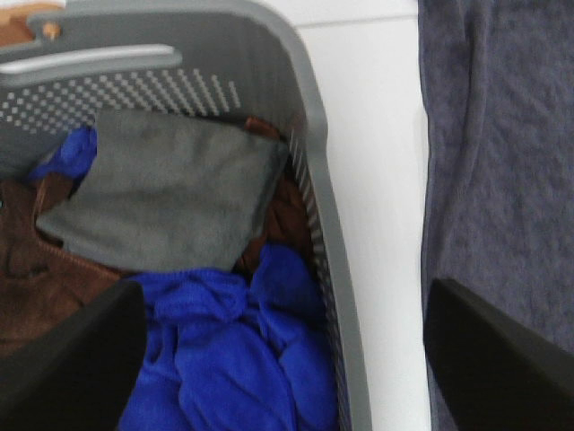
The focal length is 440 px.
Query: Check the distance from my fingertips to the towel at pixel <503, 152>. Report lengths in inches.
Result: 14.2
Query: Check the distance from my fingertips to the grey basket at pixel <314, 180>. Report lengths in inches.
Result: 5.1
